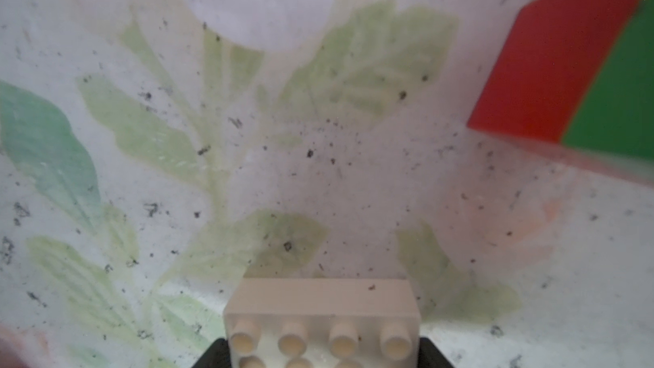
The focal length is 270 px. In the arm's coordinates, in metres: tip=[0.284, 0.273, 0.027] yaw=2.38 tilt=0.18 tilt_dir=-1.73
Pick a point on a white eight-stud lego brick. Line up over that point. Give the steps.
White eight-stud lego brick: at (322, 344)
Spot straight below the gripper: (324, 349)
Offset right in the image ≈ 0.000 m
Offset up in the image ≈ 0.007 m
Image right, in the arm's axes = (cos(yaw), sin(yaw)) = (cos(2.38), sin(2.38)) = (-0.724, 0.690)
Image up, in the arm's axes = (-sin(yaw), cos(yaw)) = (-0.690, -0.724)
Move = offset right × image right + offset up × image up = 0.000 × (-0.724, 0.690) + 0.007 × (-0.690, -0.724) = (-0.005, -0.005) m
Goal = tip + move = (0.284, 0.273) + (-0.005, -0.005) = (0.279, 0.268) m
Distance to move = √((-0.005)² + (-0.005)²) = 0.007 m
Lined up already (within 0.02 m)? 0.007 < 0.02, so yes
